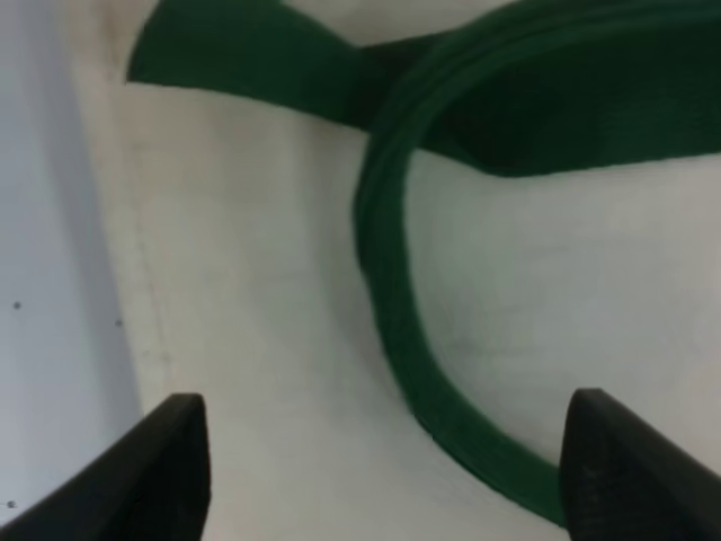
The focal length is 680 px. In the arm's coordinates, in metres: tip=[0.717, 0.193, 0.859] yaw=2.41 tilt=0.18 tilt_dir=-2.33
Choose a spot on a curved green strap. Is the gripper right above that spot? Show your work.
Curved green strap: pixel (388, 281)
Spot straight below the gripper: (374, 300)
Gap right in the image ≈ 0.005 m
Gap up in the image ≈ 0.007 m
Image right, in the arm's axes = (cos(yaw), sin(yaw)) = (cos(2.41), sin(2.41)) = (-0.744, 0.668)
Image up, in the arm's axes = (-sin(yaw), cos(yaw)) = (-0.668, -0.744)
Move = gap right × image right + gap up × image up = 0.005 × (-0.744, 0.668) + 0.007 × (-0.668, -0.744) = (-0.008, -0.002) m
New position = tip + move = (0.717, 0.193) + (-0.008, -0.002) = (0.709, 0.191) m
Distance to move = √((-0.008)² + (-0.002)²) = 0.008 m
Lined up (within 0.02 m)? 0.008 < 0.02, so yes
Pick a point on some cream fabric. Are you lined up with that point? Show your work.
Cream fabric: pixel (260, 281)
Spot straight below the gripper: (374, 300)
Gap right in the image ≈ -0.036 m
Gap up in the image ≈ 0.006 m
Image right, in the arm's axes = (cos(yaw), sin(yaw)) = (cos(2.41), sin(2.41)) = (-0.744, 0.668)
Image up, in the arm's axes = (-sin(yaw), cos(yaw)) = (-0.668, -0.744)
Move = gap right × image right + gap up × image up = -0.036 × (-0.744, 0.668) + 0.006 × (-0.668, -0.744) = (0.023, -0.029) m
New position = tip + move = (0.717, 0.193) + (0.023, -0.029) = (0.740, 0.164) m
Distance to move = √(0.023² + (-0.029)²) = 0.037 m
Lined up (within 0.02 m)? 0.037 ≥ 0.02, so no
